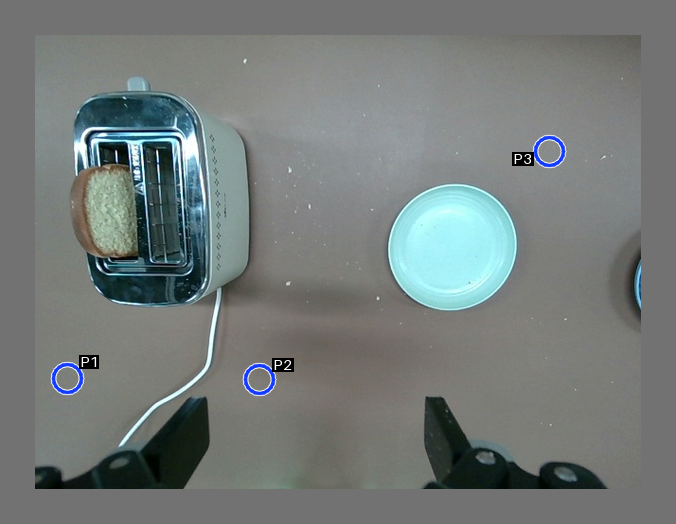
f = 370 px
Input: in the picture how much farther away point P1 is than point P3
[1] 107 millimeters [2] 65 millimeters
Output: [1]
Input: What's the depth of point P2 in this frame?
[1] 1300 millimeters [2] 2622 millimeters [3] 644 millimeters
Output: [3]
